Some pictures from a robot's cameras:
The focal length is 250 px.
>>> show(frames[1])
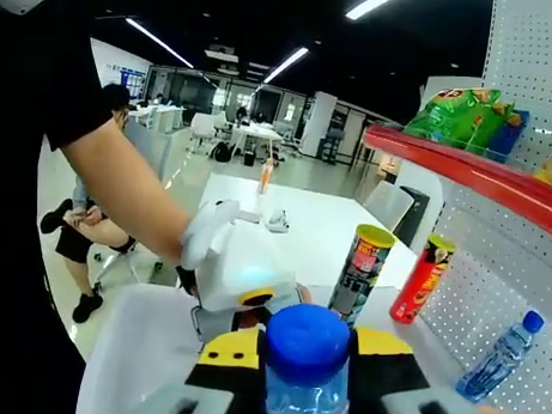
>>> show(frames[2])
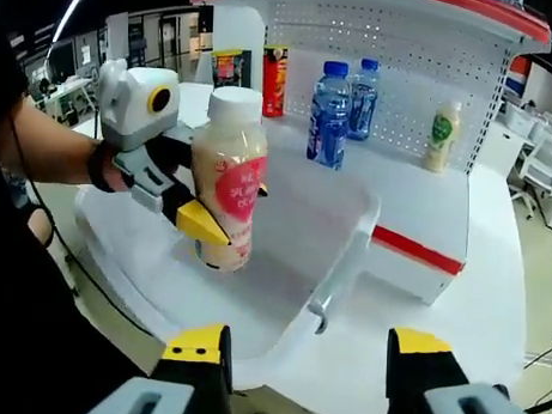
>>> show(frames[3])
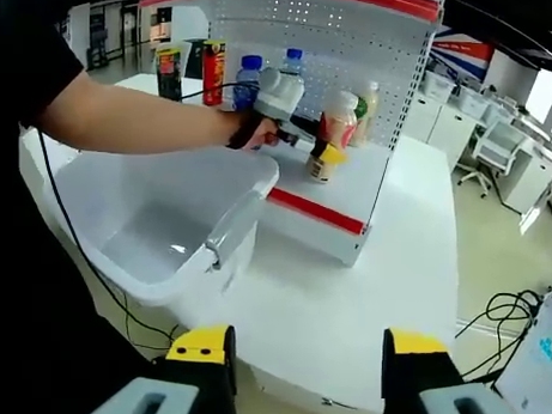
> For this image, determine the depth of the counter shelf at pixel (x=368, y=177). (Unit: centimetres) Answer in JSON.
{"answer_cm": 51.8}
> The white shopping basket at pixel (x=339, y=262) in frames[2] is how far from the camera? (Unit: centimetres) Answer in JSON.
{"answer_cm": 23.1}
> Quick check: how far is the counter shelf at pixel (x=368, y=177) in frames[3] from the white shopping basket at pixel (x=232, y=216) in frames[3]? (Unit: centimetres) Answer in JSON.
{"answer_cm": 33.7}
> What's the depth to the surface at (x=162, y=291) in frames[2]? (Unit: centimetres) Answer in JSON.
{"answer_cm": 45.2}
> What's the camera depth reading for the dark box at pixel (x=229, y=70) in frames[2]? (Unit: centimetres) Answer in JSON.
{"answer_cm": 47.9}
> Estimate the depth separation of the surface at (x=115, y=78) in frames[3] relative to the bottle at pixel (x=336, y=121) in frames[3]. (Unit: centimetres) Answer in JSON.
{"answer_cm": 363.9}
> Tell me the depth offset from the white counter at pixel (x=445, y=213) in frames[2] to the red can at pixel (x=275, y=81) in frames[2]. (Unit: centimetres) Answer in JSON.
{"answer_cm": 24.3}
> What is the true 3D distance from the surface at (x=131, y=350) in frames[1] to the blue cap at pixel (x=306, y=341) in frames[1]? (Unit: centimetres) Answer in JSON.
{"answer_cm": 36.2}
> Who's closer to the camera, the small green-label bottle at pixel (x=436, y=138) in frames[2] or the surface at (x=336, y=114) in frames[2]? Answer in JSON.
{"answer": "surface at (x=336, y=114) in frames[2]"}
